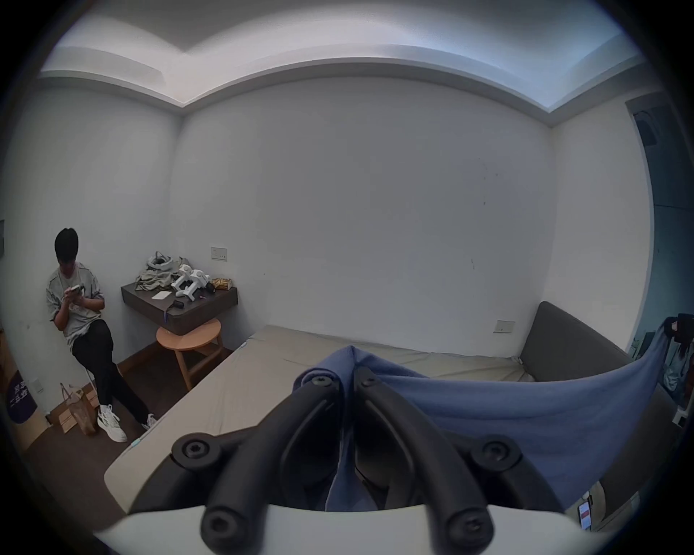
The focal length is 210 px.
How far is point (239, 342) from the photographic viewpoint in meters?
1.553

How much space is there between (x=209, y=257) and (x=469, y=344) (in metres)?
2.076

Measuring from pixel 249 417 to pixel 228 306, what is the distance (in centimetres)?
90.2

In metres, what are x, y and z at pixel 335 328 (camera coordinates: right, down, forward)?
(-0.080, 0.338, 1.352)

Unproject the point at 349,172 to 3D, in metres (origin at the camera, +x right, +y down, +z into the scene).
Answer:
(0.015, -0.627, 1.113)

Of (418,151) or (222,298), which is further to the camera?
(222,298)

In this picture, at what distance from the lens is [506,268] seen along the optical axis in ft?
3.517

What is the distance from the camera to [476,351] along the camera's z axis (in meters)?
1.221

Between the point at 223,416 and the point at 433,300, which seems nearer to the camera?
the point at 223,416

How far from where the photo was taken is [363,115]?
3.307 ft

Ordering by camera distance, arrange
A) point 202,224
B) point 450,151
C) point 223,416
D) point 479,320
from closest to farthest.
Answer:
point 223,416, point 450,151, point 479,320, point 202,224

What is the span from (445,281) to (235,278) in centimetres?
147.2

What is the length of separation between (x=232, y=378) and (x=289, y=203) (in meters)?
1.069

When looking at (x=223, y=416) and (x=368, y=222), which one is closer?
(x=223, y=416)

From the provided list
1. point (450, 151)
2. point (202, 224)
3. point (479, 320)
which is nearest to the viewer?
point (450, 151)

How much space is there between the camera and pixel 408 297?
1.224 meters

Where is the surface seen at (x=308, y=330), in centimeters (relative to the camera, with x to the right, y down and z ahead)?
(-27.4, 36.8, 139.3)

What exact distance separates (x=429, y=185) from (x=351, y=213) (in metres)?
0.493

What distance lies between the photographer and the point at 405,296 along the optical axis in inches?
48.25

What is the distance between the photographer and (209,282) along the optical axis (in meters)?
1.212

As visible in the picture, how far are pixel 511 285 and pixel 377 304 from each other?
931 millimetres

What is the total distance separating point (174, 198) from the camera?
1.370 meters

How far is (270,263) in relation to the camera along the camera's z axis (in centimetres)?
132.9
